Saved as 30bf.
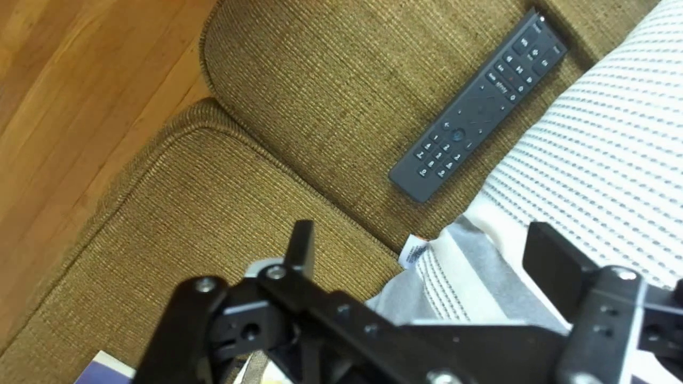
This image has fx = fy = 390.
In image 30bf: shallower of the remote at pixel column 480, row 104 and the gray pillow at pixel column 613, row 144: the gray pillow
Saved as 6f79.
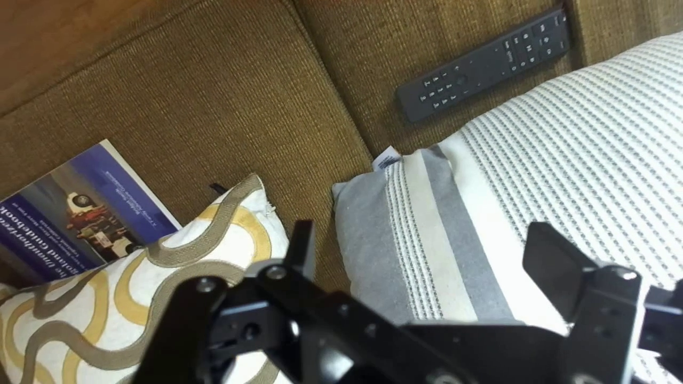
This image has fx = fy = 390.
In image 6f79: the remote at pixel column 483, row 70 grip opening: 1.7 inches
